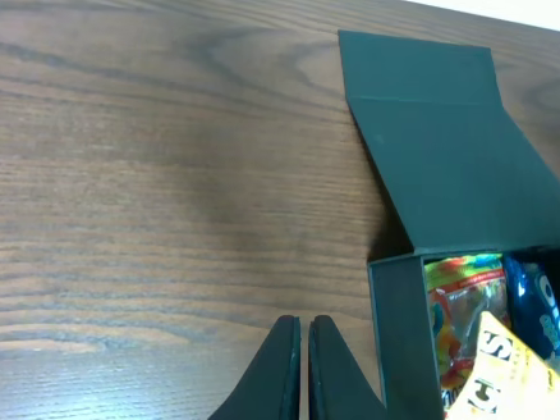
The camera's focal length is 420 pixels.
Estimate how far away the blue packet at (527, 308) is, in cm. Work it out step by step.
True span ≈ 4.3 cm
Edge pixels: (509, 313), (555, 301)
Span in the image = √((555 − 509)² + (313 − 301)²) = 48 px
Distance = focal length × true span / span in the image = 420 × 4.3 / 48 = 37.6 cm
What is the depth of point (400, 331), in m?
0.33
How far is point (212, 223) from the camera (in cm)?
34.8
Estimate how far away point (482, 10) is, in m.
0.52
